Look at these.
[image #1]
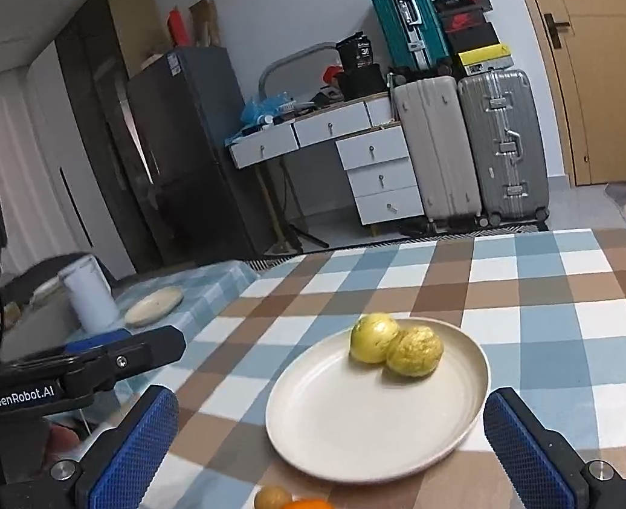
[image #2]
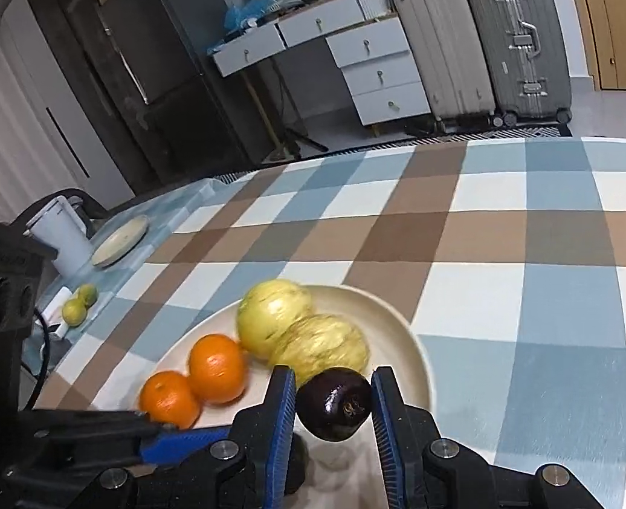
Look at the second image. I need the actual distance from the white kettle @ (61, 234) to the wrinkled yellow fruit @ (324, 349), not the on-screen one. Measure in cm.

113.0 cm

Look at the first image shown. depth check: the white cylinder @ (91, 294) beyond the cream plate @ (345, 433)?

yep

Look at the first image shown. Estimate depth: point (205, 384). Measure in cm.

44.3 cm

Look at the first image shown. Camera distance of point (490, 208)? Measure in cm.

198.6 cm

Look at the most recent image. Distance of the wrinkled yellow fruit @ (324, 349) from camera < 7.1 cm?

nope

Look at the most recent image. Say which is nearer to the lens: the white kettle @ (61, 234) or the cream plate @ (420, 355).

the cream plate

